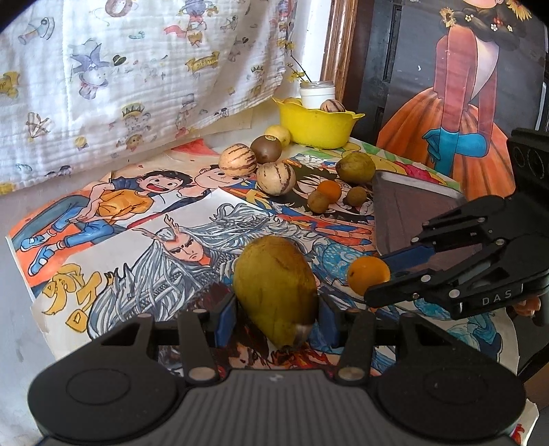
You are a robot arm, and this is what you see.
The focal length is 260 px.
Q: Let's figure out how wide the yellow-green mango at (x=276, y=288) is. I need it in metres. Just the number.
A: 0.046
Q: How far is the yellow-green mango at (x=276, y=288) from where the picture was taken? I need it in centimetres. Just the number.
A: 13.8
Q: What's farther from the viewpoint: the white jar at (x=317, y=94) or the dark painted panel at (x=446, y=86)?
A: dark painted panel
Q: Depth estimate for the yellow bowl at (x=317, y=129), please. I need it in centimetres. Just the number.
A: 50.4
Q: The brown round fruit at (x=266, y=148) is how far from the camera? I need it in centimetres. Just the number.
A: 40.4
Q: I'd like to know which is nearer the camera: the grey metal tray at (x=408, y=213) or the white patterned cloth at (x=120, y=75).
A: white patterned cloth
